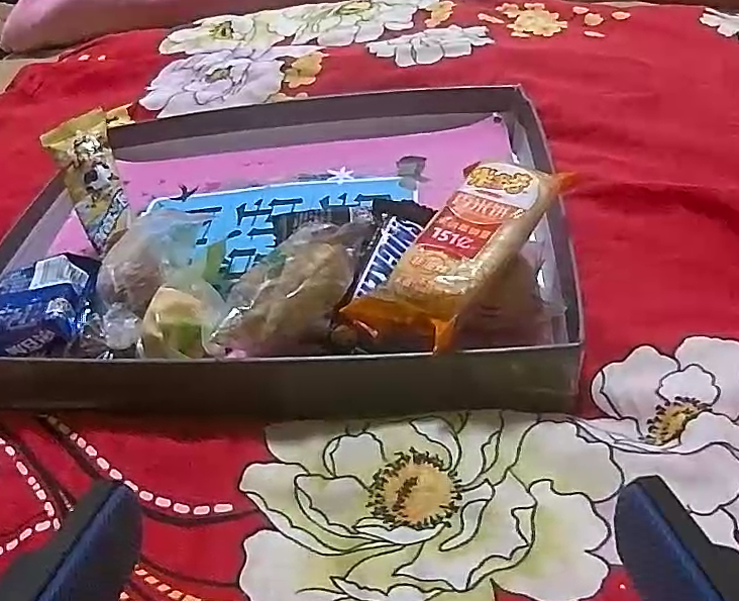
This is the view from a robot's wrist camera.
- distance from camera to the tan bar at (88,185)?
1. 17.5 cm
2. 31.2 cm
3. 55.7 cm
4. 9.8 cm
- 2.
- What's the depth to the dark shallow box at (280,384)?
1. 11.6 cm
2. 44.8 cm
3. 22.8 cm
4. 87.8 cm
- 3.
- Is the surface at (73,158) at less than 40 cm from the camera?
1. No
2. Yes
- 2.
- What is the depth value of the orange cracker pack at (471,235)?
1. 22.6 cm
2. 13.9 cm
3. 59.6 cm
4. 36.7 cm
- 1.
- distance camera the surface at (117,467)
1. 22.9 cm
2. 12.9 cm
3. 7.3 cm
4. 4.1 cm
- 1.
